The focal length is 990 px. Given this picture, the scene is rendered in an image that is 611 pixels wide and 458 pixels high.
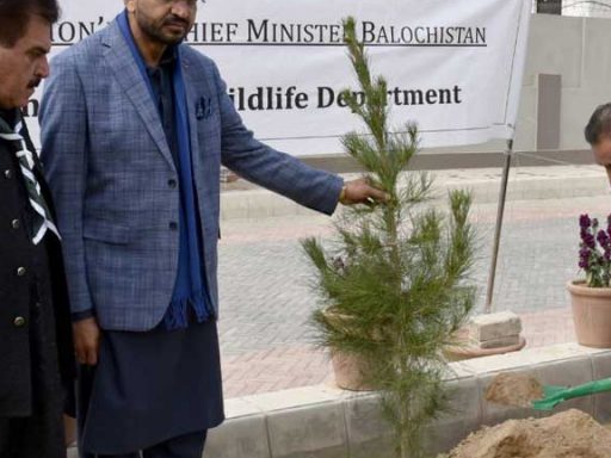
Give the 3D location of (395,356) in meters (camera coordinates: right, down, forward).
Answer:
(0.28, 0.39, 3.01)

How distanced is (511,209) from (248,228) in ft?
12.3

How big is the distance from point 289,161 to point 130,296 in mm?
725

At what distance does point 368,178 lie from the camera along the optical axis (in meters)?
2.93

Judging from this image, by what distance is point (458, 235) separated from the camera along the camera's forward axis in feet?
9.49

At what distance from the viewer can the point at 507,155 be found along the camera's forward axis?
4606 millimetres

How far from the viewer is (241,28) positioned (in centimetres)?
419

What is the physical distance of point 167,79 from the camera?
2.89m

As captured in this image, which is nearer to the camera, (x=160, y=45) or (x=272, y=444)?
(x=160, y=45)

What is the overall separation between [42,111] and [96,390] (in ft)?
2.57

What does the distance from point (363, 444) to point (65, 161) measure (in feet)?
5.62

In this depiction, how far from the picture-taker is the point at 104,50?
276 centimetres

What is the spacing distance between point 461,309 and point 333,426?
0.96 meters

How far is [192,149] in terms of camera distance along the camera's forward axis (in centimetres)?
287

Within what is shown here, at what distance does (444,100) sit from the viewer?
4.63 metres

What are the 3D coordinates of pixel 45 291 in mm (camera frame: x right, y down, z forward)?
(-643, 156, 2497)

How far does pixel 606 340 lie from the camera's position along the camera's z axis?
4585 millimetres

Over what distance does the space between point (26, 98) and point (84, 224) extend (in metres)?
0.44

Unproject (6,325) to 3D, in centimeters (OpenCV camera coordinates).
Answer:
(-70, 22, 235)

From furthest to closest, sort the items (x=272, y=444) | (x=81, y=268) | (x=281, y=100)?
1. (x=281, y=100)
2. (x=272, y=444)
3. (x=81, y=268)

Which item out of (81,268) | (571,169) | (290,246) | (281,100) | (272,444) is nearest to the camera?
(81,268)

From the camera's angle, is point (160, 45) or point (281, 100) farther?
point (281, 100)
